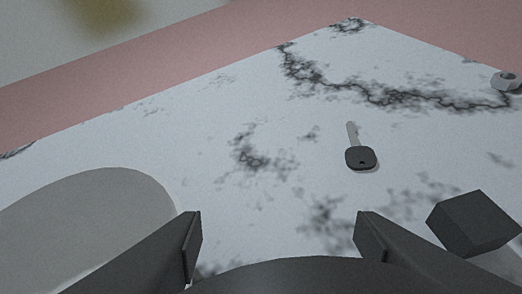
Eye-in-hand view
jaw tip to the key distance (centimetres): 11.1
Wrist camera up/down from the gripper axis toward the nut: up
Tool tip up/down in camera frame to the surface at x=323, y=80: up
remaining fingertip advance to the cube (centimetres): 1.0
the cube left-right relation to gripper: right
